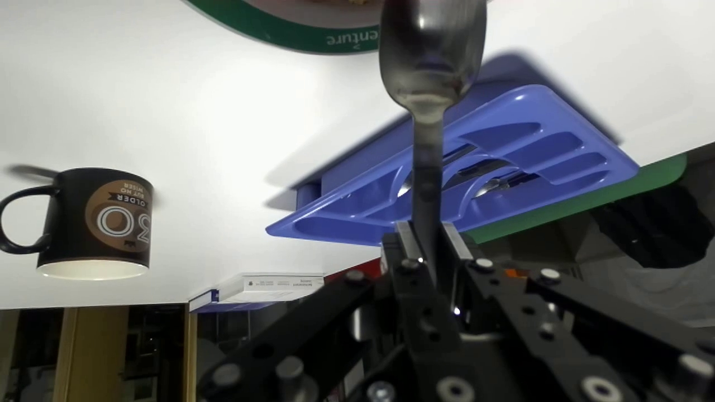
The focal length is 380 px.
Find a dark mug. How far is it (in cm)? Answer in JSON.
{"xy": [93, 244], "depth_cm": 33.4}
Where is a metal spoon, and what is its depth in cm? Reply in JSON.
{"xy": [433, 31], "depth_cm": 13.8}
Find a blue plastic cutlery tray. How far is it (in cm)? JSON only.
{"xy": [520, 137], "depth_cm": 30.9}
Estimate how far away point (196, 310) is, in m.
1.160
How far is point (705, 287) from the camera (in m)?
2.004
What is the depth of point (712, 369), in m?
0.081
